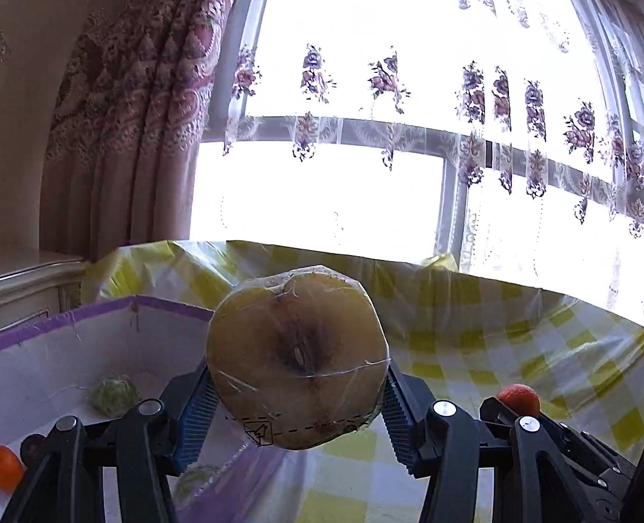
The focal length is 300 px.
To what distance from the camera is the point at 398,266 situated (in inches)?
24.51

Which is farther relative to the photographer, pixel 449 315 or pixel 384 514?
pixel 449 315

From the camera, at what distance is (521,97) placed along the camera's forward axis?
59.0cm

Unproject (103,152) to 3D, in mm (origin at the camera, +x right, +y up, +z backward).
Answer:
(-500, 263, -530)

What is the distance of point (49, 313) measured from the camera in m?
0.42

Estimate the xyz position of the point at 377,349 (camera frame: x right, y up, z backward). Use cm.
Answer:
(2.0, -3.0, -10.1)

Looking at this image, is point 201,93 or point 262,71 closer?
point 201,93

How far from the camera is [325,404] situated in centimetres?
9.0

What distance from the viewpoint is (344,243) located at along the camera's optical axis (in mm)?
701

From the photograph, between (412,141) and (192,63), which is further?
(412,141)

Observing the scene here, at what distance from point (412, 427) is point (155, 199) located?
626 mm

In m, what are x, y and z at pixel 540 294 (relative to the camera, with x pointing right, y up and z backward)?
(0.517, -0.069, -0.570)

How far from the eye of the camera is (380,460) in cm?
27.1

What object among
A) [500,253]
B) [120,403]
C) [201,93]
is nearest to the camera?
[120,403]

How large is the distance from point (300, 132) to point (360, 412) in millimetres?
715

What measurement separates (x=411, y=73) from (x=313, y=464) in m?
0.89

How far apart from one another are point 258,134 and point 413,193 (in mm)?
437

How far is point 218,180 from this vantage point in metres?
0.72

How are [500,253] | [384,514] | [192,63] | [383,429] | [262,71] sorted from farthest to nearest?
[262,71], [500,253], [192,63], [383,429], [384,514]

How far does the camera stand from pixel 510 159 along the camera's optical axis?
0.61 metres

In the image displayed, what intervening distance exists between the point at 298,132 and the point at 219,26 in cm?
35.5

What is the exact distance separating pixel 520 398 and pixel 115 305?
42.4 cm

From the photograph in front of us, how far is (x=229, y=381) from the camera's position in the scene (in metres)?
0.09
